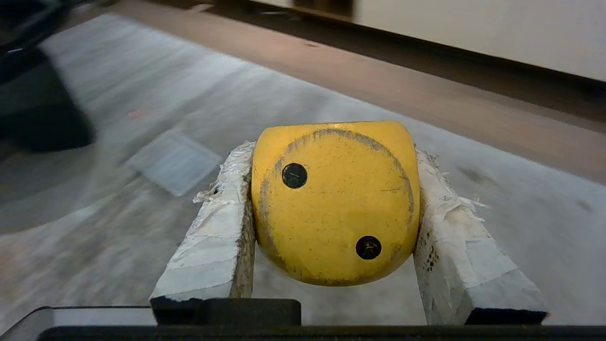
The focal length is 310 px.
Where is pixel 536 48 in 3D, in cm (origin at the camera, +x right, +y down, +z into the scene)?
(80.8, -42.9, 103.6)

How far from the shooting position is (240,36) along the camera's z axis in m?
1.590

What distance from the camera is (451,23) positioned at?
3.727 feet

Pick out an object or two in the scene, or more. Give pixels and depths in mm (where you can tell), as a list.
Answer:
- carpet (118, 246): 811 mm
- yellow die (334, 203)

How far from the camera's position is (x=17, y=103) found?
91.2 cm

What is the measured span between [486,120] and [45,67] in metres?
1.399

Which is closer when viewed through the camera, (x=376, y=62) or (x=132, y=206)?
(x=132, y=206)

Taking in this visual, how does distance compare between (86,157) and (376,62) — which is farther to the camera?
(376,62)

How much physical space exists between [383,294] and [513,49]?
3.280 feet

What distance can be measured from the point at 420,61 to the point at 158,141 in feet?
3.712

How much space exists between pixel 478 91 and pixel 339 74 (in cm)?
55.6

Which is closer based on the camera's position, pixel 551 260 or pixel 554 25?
pixel 551 260

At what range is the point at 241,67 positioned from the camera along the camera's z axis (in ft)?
4.524

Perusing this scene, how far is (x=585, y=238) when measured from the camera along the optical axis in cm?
75.9

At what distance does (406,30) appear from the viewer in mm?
1248

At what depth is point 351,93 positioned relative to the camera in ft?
3.956

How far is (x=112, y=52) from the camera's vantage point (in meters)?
1.558

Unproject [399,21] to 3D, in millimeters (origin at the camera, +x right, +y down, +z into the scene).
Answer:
(399, -619, 1243)
